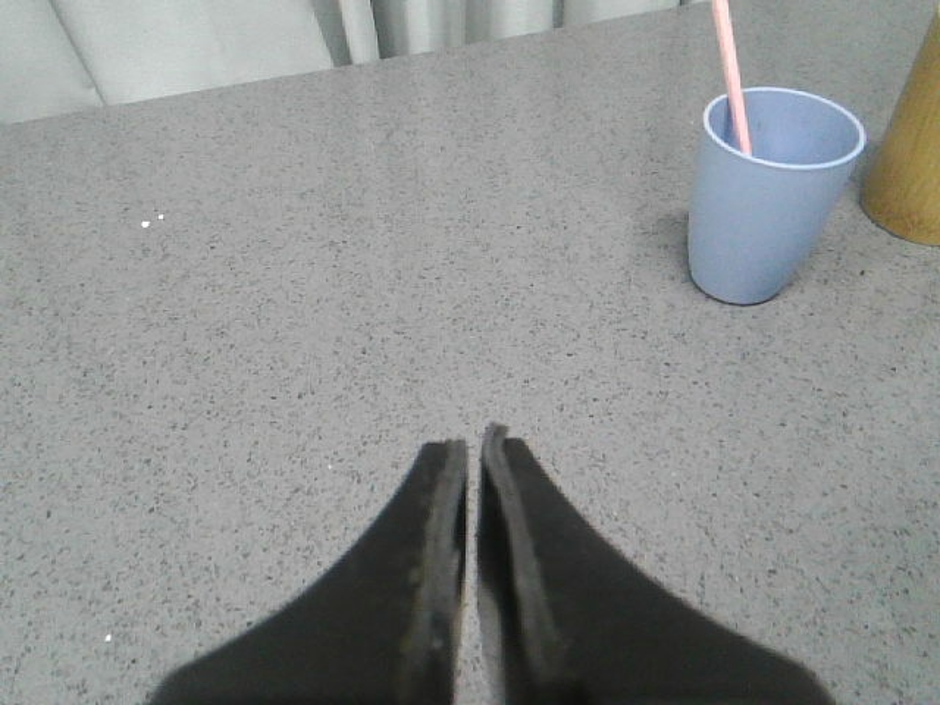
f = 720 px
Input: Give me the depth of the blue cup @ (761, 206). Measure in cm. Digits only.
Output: 36.4
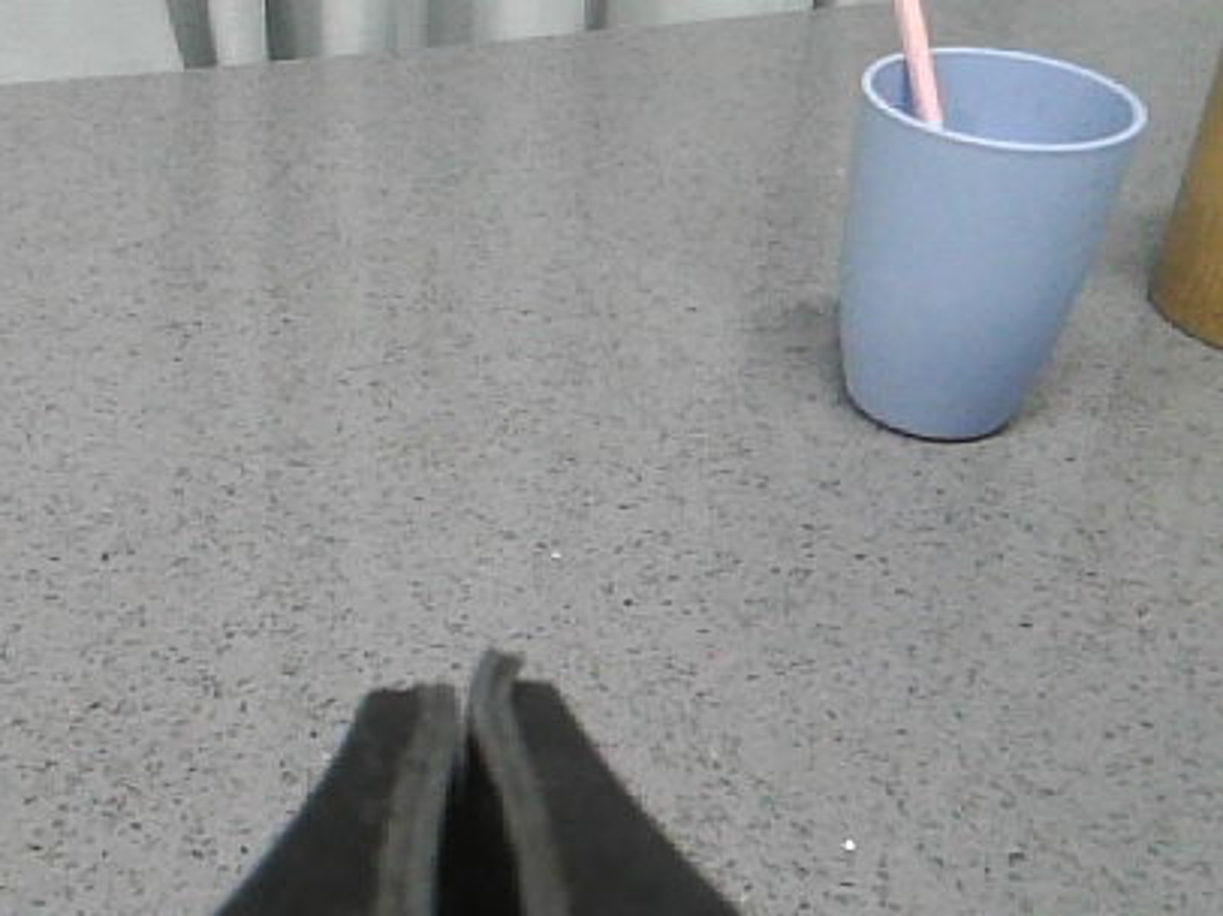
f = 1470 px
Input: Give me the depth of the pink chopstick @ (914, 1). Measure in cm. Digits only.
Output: 45.0
